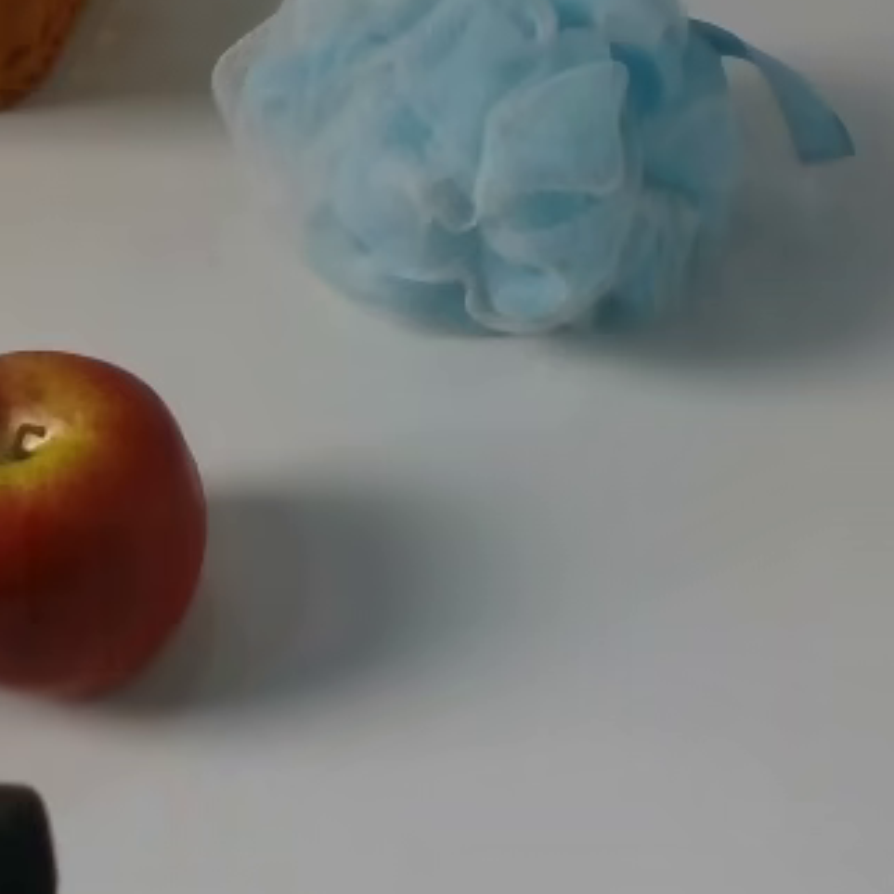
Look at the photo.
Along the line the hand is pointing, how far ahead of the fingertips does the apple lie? Looks like 237 millimeters.
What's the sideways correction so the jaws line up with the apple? I'd say 140 millimeters left.
